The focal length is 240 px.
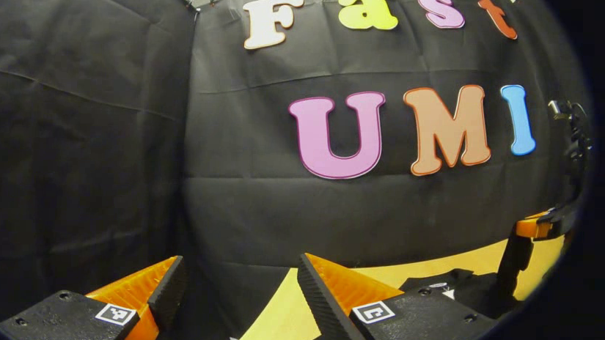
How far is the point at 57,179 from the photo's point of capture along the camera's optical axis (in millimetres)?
253

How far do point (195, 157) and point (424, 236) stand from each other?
887mm

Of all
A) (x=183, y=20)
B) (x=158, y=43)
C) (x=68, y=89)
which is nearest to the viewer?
(x=68, y=89)

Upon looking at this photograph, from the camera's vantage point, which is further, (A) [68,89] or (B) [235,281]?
(B) [235,281]

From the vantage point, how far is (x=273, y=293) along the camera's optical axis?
743mm

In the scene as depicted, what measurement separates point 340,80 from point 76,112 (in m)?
0.760

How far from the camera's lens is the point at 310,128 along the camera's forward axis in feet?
2.415

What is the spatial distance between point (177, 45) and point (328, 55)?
1.956ft

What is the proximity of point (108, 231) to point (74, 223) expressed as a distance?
105 mm

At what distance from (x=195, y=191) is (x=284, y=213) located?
1.146 ft

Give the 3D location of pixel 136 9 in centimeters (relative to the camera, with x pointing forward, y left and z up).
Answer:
(42.2, 49.2, 58.5)

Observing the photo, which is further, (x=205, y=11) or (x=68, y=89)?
(x=205, y=11)

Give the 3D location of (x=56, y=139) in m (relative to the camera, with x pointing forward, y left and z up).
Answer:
(0.248, 0.457, 0.051)

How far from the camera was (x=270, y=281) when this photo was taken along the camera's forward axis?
2.448 ft

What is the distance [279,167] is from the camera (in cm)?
75.3

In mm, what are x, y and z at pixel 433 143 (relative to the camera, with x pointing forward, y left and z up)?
(653, -423, 79)

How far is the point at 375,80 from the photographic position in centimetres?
68.7

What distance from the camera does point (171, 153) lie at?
68.7cm

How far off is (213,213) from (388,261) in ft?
2.128

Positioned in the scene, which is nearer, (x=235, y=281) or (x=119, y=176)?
(x=119, y=176)

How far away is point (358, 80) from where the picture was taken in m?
0.701

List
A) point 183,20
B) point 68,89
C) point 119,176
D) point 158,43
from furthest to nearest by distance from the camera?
point 183,20 → point 158,43 → point 119,176 → point 68,89

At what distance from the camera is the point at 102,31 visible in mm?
318
